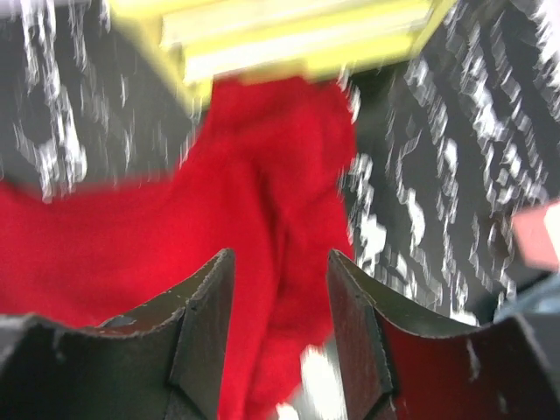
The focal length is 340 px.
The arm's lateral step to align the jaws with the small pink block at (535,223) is twenty-six centimetres right.
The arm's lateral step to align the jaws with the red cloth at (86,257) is twenty-two centimetres left.
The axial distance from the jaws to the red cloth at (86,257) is thirteen centimetres.
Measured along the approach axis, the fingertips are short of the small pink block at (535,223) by thirteen centimetres.
